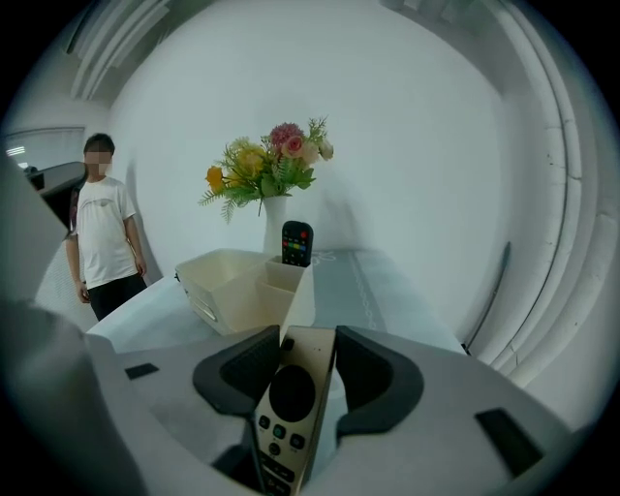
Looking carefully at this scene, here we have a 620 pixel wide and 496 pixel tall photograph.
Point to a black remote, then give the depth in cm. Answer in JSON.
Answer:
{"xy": [297, 242], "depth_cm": 18.5}

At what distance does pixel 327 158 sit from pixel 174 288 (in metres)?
0.542

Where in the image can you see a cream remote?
(292,397)

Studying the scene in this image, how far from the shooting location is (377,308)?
0.235 meters

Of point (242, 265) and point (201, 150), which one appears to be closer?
point (242, 265)

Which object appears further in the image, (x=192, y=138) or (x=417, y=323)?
(x=192, y=138)

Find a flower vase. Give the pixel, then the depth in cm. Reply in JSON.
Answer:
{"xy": [271, 169], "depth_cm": 25.4}

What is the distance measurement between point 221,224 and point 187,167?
0.339m

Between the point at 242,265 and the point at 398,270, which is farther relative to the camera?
the point at 398,270

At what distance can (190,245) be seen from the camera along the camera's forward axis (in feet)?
2.114

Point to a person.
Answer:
(102, 232)

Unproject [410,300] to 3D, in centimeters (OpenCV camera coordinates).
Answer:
(19.2, 9.5, 23.9)

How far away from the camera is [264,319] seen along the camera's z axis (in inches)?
8.18

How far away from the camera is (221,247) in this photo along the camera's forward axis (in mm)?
602

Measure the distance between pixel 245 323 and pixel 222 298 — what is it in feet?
0.178

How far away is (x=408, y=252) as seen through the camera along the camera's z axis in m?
0.482

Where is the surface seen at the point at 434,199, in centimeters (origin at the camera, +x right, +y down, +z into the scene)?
(44.1, -18.4, 40.7)

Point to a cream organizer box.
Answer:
(232, 276)

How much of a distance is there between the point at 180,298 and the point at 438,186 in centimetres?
85.5

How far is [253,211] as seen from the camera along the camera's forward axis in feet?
1.719

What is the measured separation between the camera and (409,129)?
346 millimetres

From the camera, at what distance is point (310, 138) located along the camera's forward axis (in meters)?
0.223
